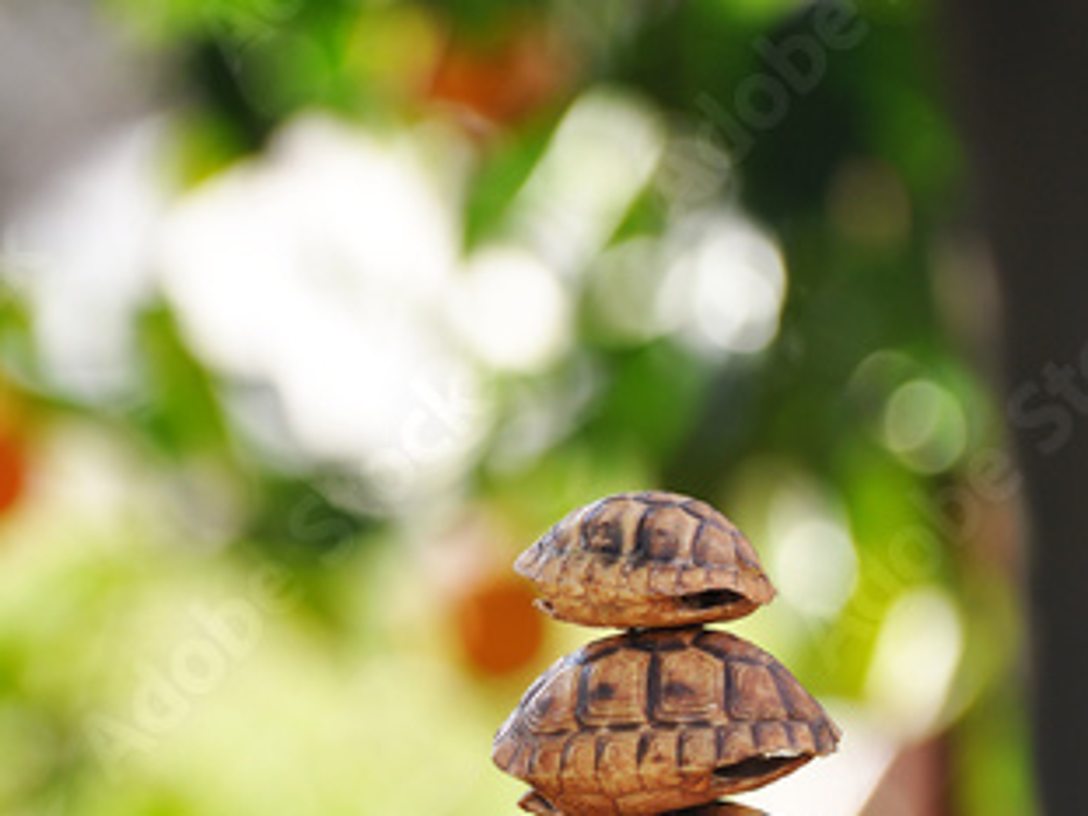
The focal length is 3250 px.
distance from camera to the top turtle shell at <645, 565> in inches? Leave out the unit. 26.8
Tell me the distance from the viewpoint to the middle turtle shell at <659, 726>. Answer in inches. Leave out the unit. 26.7
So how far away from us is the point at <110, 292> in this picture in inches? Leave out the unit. 48.4
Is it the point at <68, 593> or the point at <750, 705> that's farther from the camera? point at <68, 593>
